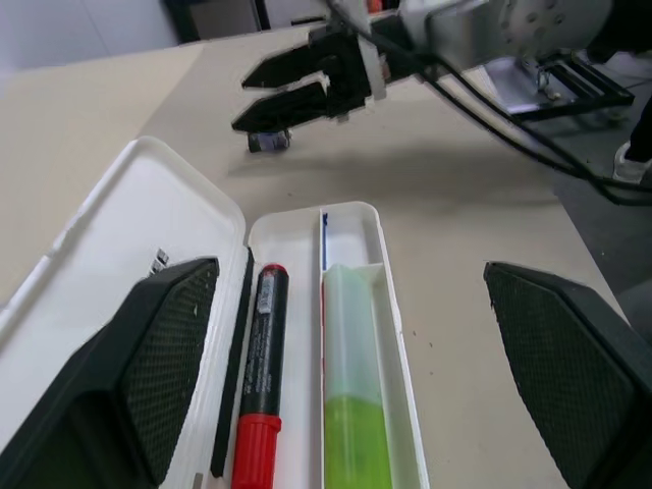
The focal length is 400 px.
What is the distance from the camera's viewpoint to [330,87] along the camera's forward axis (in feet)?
0.934

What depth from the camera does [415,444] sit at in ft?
0.526

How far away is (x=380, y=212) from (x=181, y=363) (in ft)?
0.733

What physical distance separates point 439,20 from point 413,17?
18 millimetres

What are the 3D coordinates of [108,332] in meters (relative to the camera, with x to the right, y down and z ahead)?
(-0.035, 0.014, 0.065)

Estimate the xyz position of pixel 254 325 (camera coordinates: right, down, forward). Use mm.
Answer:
(-38, 42, 216)

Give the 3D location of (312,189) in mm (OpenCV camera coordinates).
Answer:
(-11, -45, 318)

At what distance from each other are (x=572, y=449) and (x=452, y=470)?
113mm

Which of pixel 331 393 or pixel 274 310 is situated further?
pixel 274 310

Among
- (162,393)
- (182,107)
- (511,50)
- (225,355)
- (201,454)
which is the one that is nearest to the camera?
(162,393)

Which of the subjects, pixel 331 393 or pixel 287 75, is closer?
pixel 331 393

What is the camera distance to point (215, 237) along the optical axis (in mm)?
246

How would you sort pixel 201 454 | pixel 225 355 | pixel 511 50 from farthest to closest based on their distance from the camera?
1. pixel 511 50
2. pixel 225 355
3. pixel 201 454

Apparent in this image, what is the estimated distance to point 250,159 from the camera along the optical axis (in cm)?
36.6

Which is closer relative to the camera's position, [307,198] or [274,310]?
[274,310]

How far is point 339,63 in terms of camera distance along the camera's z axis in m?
0.272

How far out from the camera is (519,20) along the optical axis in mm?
257

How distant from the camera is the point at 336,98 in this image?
0.945ft

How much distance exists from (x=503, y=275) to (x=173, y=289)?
7.4 centimetres

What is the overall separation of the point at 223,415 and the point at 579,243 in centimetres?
22.2

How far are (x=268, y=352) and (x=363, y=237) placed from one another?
0.104 metres

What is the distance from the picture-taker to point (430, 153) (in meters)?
0.327

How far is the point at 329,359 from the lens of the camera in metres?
0.192
